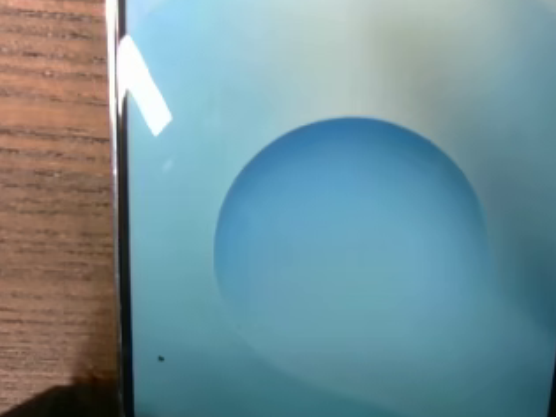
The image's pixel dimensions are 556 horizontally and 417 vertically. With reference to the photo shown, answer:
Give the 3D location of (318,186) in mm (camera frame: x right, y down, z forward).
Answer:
(6, -3, 87)

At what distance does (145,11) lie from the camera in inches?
3.31

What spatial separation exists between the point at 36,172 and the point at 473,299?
0.238 feet

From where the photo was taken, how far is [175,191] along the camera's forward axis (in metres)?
0.089

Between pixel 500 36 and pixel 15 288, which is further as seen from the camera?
pixel 15 288

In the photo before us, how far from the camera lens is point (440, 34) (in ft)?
0.263

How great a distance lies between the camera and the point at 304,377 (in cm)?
9.3

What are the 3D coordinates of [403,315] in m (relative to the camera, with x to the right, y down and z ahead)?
(0.020, 0.017, 0.089)

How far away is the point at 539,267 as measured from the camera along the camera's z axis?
0.087m

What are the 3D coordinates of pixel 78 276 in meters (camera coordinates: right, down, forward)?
(-0.032, 0.011, 0.099)

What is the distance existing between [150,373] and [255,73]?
0.166 ft

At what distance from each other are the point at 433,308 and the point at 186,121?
4.8cm

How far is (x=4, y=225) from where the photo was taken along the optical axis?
3.85 inches

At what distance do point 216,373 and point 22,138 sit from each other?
0.048 metres

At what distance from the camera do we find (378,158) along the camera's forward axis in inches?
3.34

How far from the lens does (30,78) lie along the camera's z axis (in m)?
0.094

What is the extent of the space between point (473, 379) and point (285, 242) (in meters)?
0.039

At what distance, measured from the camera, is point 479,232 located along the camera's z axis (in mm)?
86

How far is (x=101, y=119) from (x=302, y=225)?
36 millimetres
